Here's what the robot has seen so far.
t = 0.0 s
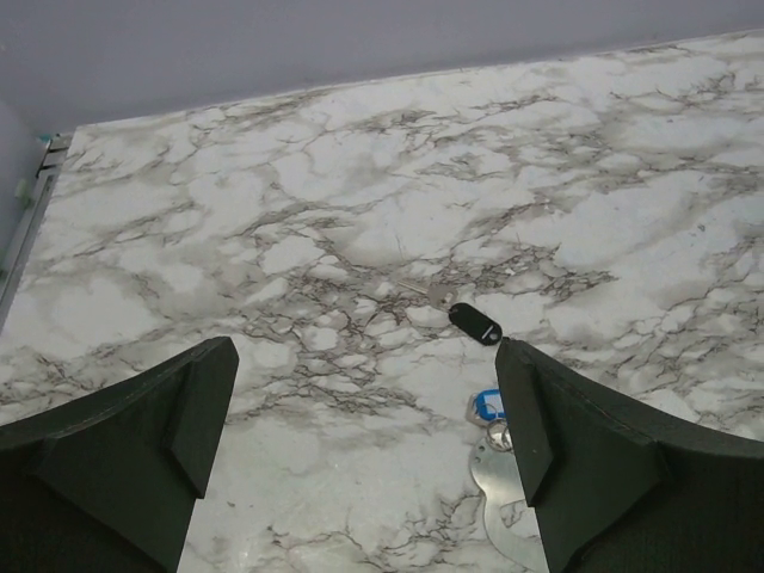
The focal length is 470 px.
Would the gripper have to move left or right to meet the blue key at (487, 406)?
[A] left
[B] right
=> [B]
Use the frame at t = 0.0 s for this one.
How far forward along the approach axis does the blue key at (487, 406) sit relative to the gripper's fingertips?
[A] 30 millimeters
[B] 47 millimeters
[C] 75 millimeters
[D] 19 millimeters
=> [C]
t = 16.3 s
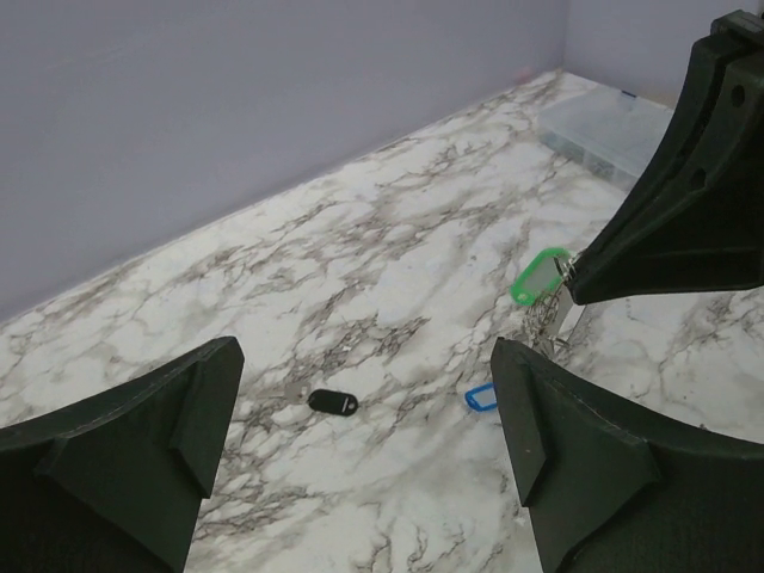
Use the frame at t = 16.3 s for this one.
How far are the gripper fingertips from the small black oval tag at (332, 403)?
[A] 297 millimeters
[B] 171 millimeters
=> [A]
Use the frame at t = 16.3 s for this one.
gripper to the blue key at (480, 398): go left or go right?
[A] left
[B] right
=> [B]
